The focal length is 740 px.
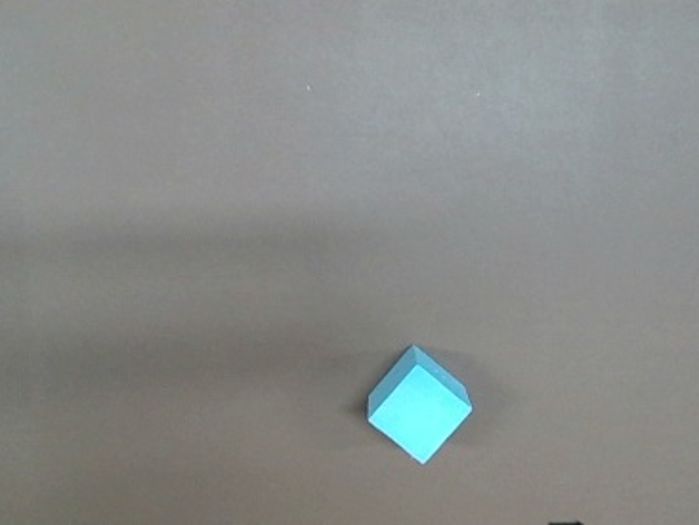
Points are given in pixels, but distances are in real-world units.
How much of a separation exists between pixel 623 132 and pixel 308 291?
0.291m

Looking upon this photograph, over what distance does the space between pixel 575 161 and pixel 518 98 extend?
2.77 inches

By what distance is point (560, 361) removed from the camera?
627mm

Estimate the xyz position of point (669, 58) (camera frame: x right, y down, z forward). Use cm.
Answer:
(25.8, -16.5, 58.4)

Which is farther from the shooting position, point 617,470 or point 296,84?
point 617,470

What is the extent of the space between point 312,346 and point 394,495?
15.3 centimetres

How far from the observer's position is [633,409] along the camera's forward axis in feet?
2.072

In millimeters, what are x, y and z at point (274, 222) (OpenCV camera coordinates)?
(-62, -33, 617)

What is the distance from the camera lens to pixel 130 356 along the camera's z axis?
0.639m

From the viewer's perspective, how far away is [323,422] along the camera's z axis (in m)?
0.642

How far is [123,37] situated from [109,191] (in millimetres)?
125

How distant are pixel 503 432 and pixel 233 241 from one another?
0.284 m

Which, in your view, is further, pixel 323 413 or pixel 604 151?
pixel 323 413

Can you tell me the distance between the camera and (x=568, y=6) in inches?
22.88

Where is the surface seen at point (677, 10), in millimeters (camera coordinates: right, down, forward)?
(262, -202, 578)

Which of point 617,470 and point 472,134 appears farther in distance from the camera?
point 617,470

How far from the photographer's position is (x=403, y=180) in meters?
0.608

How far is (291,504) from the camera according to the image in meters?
0.655

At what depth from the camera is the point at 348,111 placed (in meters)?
0.600

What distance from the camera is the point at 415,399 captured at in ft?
1.891

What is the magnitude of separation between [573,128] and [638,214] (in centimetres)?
9.1
